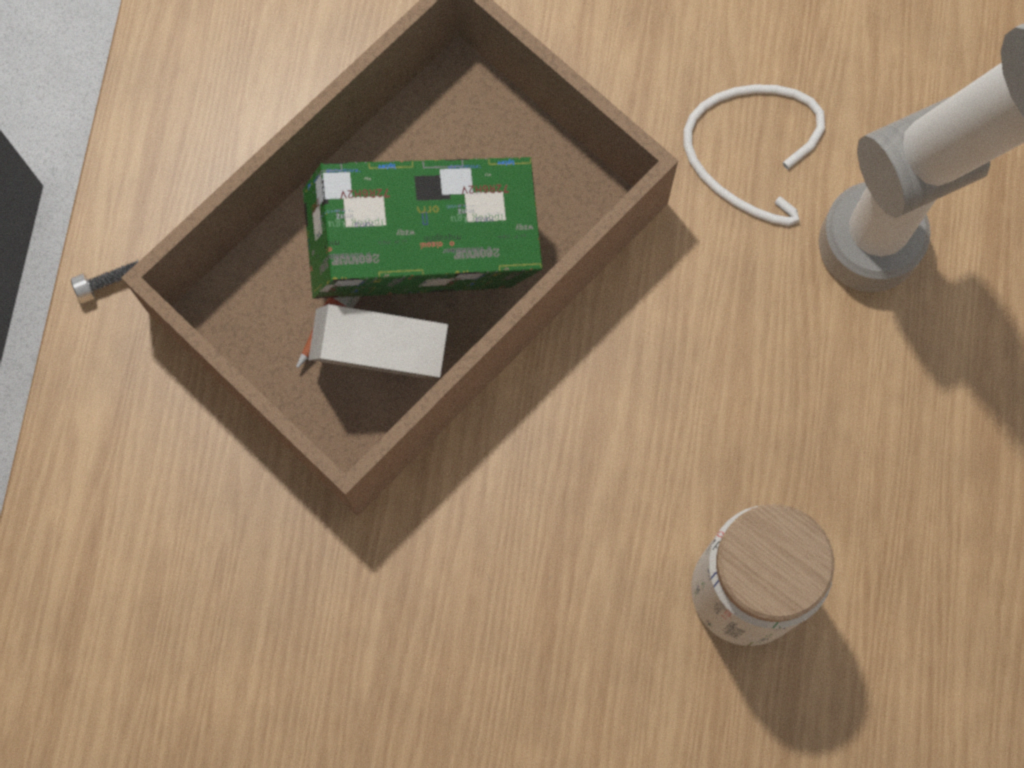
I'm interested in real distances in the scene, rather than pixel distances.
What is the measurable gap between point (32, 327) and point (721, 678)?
46.38 inches

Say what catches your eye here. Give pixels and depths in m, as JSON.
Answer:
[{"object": "jar", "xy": [763, 574], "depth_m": 0.887}, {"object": "box", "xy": [421, 226], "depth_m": 0.971}]

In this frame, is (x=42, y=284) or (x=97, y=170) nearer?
(x=97, y=170)

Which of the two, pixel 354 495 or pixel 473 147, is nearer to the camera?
pixel 354 495

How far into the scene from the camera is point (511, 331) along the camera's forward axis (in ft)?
3.232

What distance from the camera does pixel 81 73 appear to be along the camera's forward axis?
78.19 inches

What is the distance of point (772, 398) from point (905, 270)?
120 mm

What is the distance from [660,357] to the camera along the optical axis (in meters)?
1.050

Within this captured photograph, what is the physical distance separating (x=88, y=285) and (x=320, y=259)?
177 mm

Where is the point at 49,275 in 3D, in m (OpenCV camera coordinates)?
(-0.563, -0.132, 1.916)

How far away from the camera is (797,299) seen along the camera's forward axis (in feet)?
3.479

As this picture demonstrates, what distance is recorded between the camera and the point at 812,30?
1.112 m

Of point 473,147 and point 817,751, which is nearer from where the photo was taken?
point 817,751

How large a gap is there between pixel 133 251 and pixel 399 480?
0.244 metres

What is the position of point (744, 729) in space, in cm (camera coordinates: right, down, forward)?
(14.6, 21.7, 98.7)

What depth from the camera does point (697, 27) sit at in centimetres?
111.3

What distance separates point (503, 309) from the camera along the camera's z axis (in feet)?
3.466

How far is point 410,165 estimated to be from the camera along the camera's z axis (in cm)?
97.3
